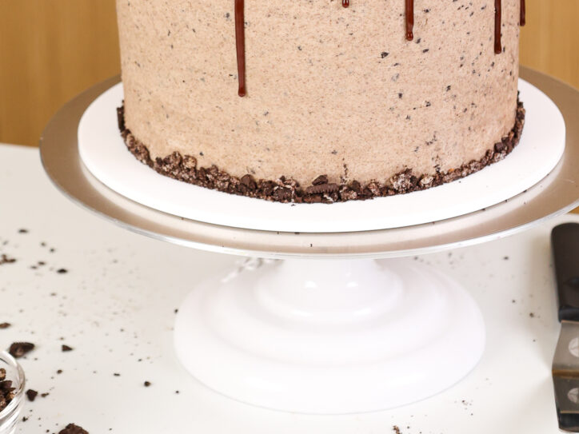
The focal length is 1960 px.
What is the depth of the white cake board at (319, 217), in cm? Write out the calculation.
Edges: (80, 159), (564, 150)
Physical size ≈ 21.7 cm
Size in the image = sqrt((564 - 80)^2 + (159 - 150)^2) = 484 px
Distance = focal length * physical size / size in the image = 1960 * 21.7 / 484 = 87.9 cm
